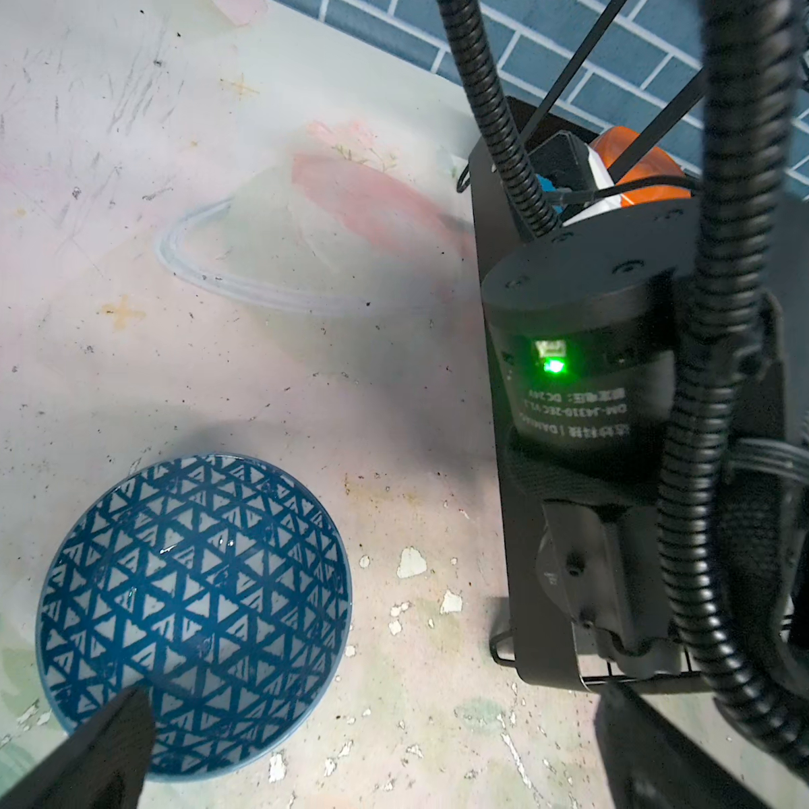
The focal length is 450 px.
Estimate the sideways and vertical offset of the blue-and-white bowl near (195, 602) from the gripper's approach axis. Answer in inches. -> Left by 3.4 inches; down by 3.2 inches
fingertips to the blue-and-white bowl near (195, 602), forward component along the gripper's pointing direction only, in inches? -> ~4.0 inches
